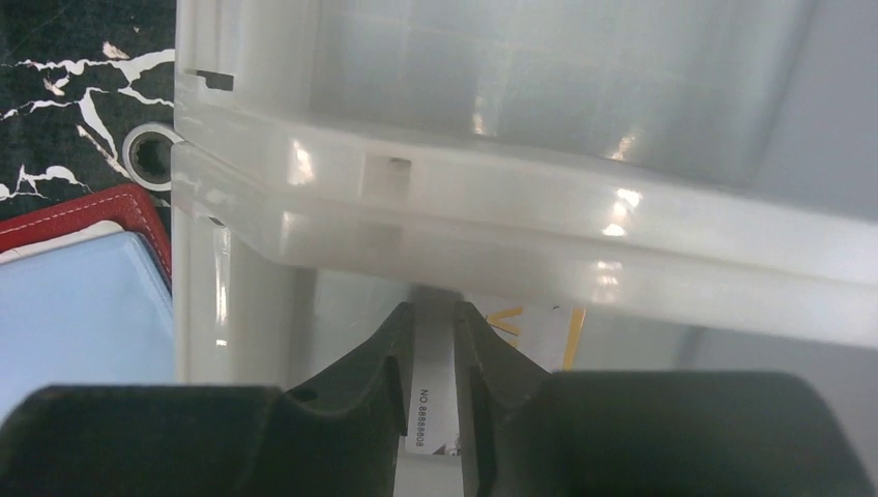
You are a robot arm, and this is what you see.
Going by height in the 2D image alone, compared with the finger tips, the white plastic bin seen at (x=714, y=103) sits higher.
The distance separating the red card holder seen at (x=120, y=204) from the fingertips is 0.11 meters.
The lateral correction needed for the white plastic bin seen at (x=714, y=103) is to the right.
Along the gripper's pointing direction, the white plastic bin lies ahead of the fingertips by 0.05 meters.
